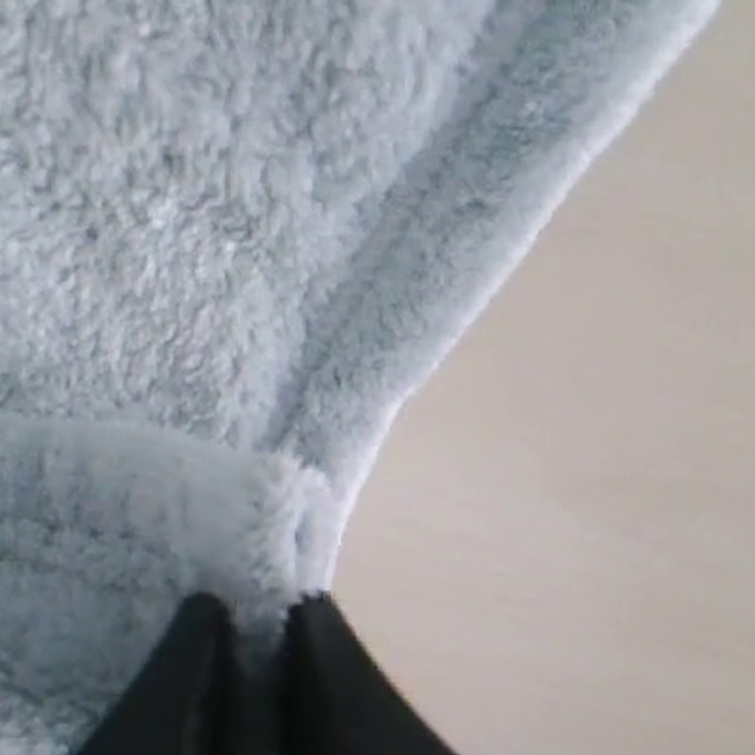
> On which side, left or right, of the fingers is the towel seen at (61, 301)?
left
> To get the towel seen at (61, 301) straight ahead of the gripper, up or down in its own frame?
up
